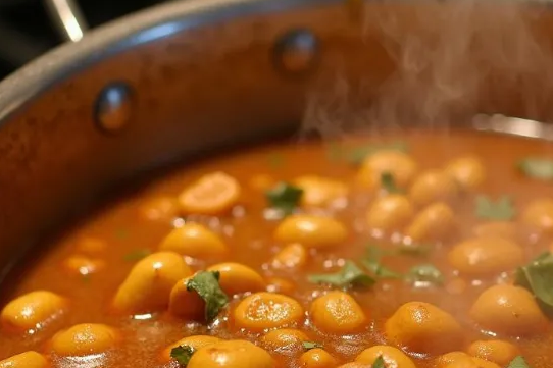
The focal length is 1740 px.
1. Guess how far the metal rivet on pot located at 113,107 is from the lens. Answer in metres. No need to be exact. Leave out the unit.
0.44
